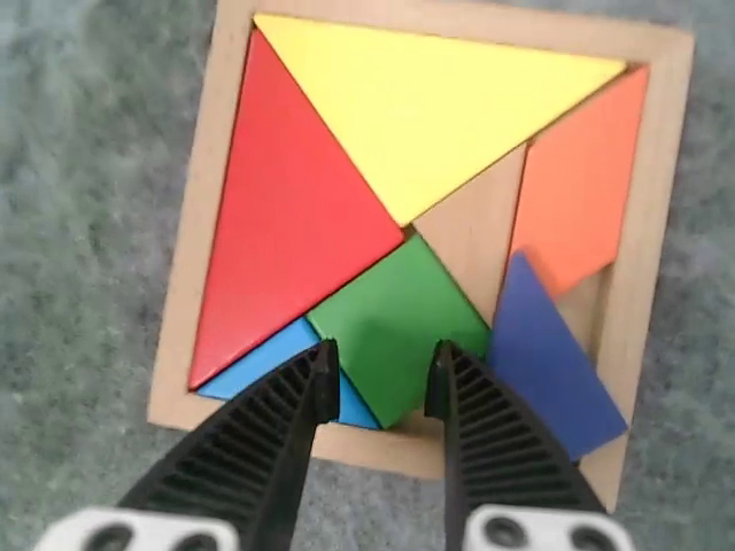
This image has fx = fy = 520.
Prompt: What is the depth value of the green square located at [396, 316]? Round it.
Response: Depth: 13 cm.

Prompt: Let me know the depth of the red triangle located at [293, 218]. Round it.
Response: Somewhere near 14 cm.

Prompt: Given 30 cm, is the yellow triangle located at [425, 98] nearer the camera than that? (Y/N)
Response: Y

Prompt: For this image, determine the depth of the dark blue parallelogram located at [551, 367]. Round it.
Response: The dark blue parallelogram located at [551, 367] sits about 13 cm away.

